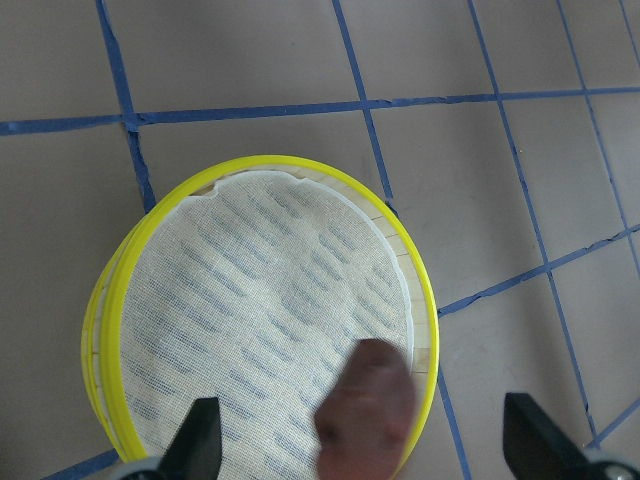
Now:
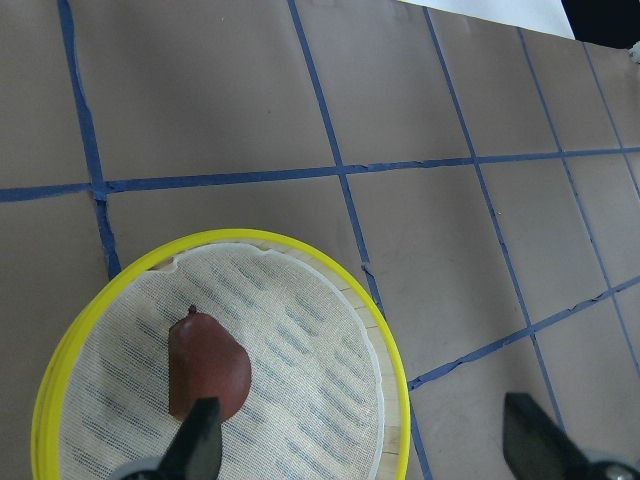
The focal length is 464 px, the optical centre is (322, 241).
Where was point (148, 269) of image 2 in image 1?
[190, 194]
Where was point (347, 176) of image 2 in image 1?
[371, 111]
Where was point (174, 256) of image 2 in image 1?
[215, 182]
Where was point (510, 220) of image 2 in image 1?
[531, 158]
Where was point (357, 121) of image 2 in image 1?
[381, 54]
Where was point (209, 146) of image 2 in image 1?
[235, 78]
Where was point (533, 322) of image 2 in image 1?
[550, 259]
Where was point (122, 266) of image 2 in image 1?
[159, 195]
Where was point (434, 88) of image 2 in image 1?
[459, 20]
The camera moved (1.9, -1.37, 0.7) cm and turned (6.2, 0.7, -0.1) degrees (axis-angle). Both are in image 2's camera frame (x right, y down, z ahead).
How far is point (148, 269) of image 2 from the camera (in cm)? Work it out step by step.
In image 1: (190, 194)
Lens distortion: small
Without the rotation = (190, 194) rotated by (-6.2, -0.7, 0.1) degrees = (185, 244)
Disparity in x = 185 − 148 = 37 px
Pixels from centre = 185 − 322 = -137 px
Depth = (focal length × move right − pixels from centre × move ahead) / disparity = (464 × 1.9 − (-137) × 0.7) / 37 = (881.6 − (-95.9)) / 37 = 977.5 / 37 = 26.4 cm
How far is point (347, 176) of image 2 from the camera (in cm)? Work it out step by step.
In image 1: (371, 111)
Lens distortion: small
Without the rotation = (371, 111) rotated by (-6.2, -0.7, 0.1) degrees = (364, 164)
Disparity in x = 364 − 347 = 17 px
Pixels from centre = 364 − 322 = 42 px
Depth = (focal length × move right − pixels from centre × move ahead) / disparity = (464 × 1.9 − 42 × 0.7) / 17 = (881.6 − 29.4) / 17 = 852.2 / 17 = 50.1 cm
